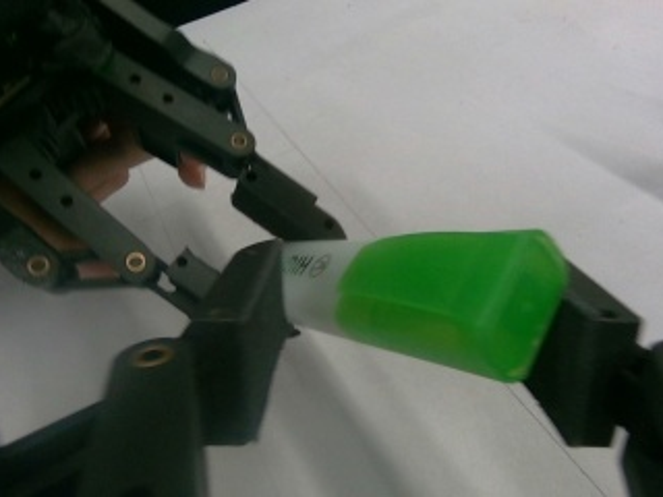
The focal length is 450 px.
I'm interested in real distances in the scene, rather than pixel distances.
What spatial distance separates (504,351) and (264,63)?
34.9 cm

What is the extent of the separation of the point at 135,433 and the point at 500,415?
14.4 cm

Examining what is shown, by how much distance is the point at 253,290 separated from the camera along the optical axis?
0.258 feet

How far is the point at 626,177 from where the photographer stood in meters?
0.22

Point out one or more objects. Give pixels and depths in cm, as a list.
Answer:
- bright green cap (442,301): 6.8 cm

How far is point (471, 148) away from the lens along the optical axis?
0.842ft

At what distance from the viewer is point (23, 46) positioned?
4.80 inches

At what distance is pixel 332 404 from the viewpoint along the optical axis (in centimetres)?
17.8

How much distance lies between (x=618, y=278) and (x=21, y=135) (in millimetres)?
219

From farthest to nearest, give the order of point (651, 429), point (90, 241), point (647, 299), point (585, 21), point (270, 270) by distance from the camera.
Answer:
point (585, 21) → point (647, 299) → point (90, 241) → point (270, 270) → point (651, 429)

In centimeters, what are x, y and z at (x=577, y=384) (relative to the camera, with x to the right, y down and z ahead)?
(4.0, 2.2, 7.2)

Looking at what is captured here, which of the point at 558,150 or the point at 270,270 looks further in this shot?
the point at 558,150

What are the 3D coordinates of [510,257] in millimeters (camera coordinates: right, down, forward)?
(27, 1, 66)

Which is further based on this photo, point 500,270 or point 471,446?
point 471,446

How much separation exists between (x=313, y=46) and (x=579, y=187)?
0.793 feet

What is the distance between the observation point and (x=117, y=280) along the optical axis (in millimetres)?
127

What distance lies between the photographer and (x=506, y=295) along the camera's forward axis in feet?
0.21

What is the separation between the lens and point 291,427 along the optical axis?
0.575 feet
